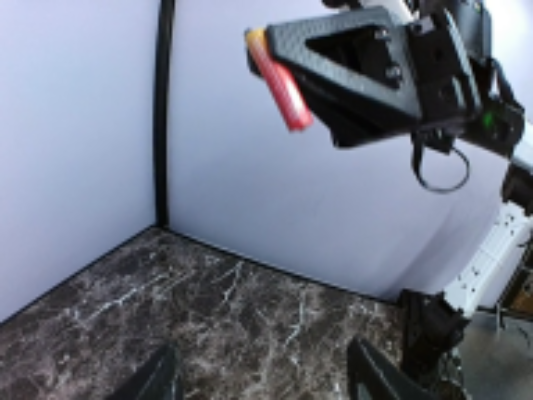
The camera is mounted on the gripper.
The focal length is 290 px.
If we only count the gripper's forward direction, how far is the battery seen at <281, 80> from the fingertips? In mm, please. Roughly 47 mm
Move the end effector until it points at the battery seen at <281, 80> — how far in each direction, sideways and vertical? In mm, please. Right: 5 mm, then up: 87 mm
